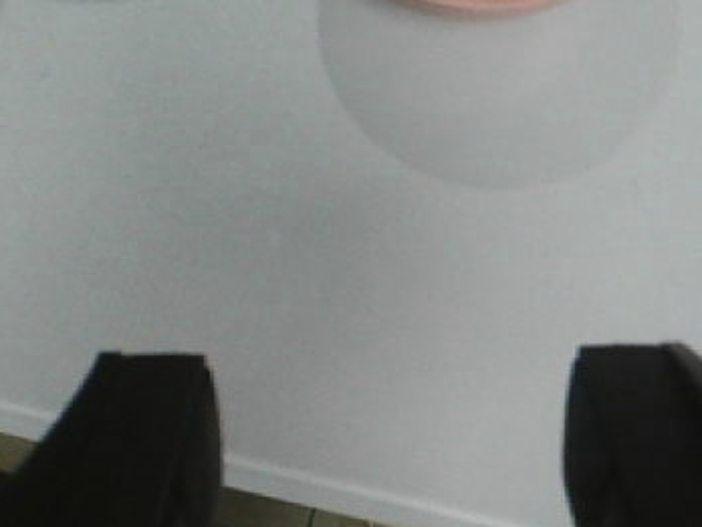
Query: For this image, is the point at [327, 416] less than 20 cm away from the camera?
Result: No.
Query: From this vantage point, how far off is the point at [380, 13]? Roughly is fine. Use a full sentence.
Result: The camera's distance to the point at [380, 13] comes out to 37 cm.
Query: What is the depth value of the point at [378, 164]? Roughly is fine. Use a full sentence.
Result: The distance between the lens and the point at [378, 164] is 36 cm.
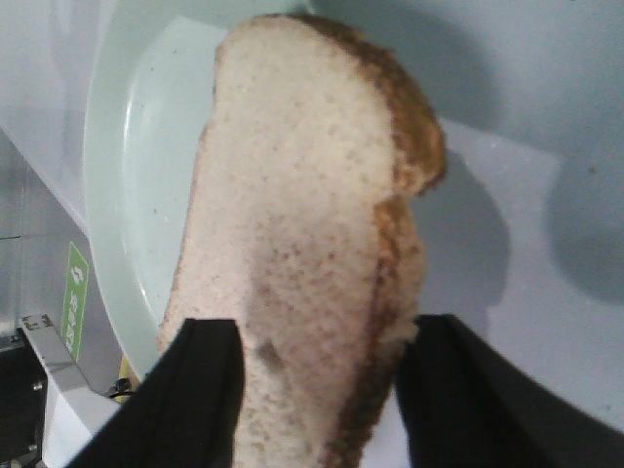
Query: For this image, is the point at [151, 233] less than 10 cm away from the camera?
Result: No.
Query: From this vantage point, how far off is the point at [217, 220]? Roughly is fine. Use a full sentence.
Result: The camera's distance to the point at [217, 220] comes out to 15 cm.
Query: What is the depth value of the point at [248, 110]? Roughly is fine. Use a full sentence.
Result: The distance between the lens and the point at [248, 110] is 13 cm.
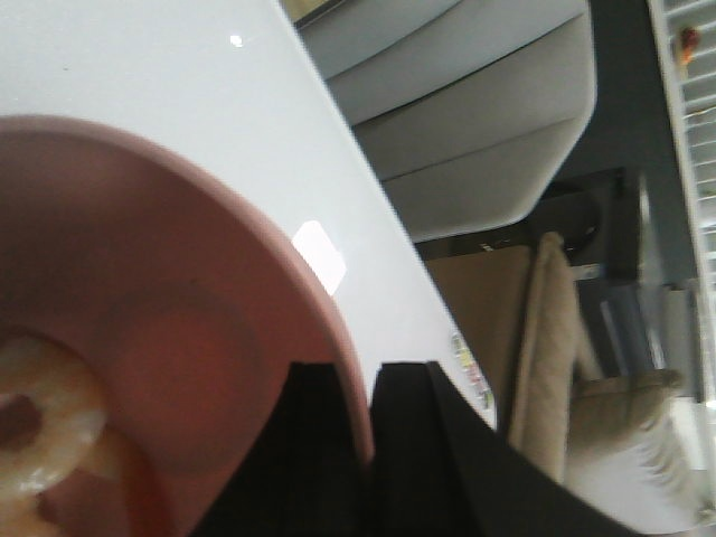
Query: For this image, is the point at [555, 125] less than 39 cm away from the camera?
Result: No.
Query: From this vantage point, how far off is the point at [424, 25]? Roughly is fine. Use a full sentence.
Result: The camera's distance to the point at [424, 25] comes out to 89 cm.
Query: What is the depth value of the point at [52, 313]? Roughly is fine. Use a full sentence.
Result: The distance between the lens and the point at [52, 313] is 16 cm.
